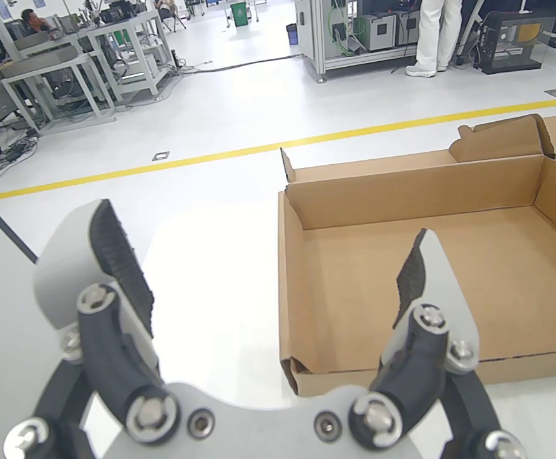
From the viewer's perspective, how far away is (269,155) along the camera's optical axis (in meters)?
2.021

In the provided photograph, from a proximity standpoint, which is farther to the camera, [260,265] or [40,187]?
[40,187]

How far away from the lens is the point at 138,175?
2.086m

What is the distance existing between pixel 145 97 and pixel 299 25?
1905mm

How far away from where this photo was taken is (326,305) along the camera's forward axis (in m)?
0.310

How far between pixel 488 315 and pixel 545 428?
94 millimetres

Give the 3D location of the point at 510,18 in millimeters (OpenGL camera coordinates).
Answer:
(1906, 1714, -2281)

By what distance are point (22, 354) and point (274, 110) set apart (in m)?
2.464

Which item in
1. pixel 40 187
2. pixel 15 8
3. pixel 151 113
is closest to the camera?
pixel 40 187

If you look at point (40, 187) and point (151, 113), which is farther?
point (151, 113)

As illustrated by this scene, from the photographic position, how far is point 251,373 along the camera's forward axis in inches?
11.10

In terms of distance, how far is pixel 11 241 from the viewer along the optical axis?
457mm

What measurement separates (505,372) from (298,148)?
1937mm

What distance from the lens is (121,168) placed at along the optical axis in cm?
221.2

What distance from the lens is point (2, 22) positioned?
113.33 inches

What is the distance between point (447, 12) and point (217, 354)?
292.8cm

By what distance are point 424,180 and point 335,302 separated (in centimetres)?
18.7

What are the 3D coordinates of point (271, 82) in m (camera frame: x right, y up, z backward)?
(-0.063, 1.546, -3.047)

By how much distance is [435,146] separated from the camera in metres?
1.829

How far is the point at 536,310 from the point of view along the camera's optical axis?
0.274 m

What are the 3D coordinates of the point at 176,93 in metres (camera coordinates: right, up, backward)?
(-1.153, 1.547, -3.262)

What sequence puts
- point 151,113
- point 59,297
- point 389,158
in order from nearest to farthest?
point 59,297 < point 389,158 < point 151,113

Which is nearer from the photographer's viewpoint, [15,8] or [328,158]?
[328,158]
